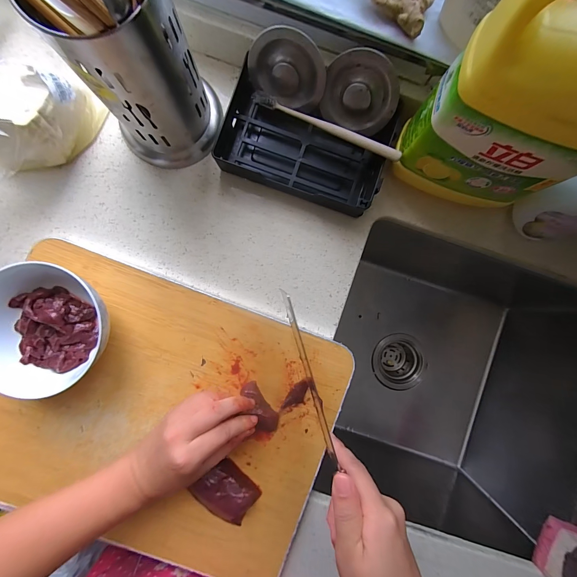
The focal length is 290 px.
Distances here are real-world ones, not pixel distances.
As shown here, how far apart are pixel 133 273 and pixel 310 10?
32.3 centimetres

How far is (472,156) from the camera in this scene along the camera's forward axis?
0.260 m

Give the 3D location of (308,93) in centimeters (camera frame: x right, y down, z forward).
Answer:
(2.2, -21.4, 32.1)

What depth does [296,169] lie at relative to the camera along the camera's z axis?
343 millimetres

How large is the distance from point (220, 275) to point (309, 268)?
0.358ft

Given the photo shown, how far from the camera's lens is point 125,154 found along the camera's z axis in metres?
0.355

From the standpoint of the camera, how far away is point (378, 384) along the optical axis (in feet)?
1.884

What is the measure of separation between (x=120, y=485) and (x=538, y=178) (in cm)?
47.6

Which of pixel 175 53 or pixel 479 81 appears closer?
pixel 479 81

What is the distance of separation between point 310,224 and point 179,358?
22.2cm

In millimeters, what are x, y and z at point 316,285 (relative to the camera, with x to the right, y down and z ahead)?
(34, -3, 358)

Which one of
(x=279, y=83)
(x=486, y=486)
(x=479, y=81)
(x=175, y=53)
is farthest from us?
(x=486, y=486)

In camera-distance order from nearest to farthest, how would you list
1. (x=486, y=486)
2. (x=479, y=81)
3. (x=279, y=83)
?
(x=479, y=81), (x=279, y=83), (x=486, y=486)

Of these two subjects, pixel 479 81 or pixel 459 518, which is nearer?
pixel 479 81

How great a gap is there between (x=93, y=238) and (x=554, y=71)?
1.451 feet

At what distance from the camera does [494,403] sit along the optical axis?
532 millimetres

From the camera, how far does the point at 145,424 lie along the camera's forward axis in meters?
0.333

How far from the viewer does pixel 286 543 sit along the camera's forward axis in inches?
13.22

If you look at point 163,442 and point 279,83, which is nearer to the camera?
point 163,442

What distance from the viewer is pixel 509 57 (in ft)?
0.593

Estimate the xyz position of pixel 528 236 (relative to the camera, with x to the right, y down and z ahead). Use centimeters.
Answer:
(29.9, -6.4, 36.5)

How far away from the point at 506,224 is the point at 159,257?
0.428m

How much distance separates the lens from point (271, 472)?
1.113 feet
